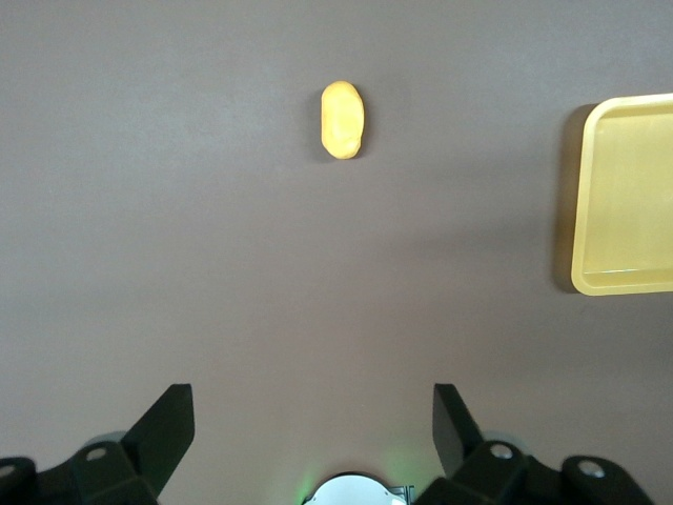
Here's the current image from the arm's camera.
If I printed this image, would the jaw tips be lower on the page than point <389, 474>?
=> no
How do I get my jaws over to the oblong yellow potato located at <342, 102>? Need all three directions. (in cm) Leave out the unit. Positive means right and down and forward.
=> [1.3, -21.2, 32.4]
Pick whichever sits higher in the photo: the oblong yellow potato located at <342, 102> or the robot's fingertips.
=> the oblong yellow potato located at <342, 102>
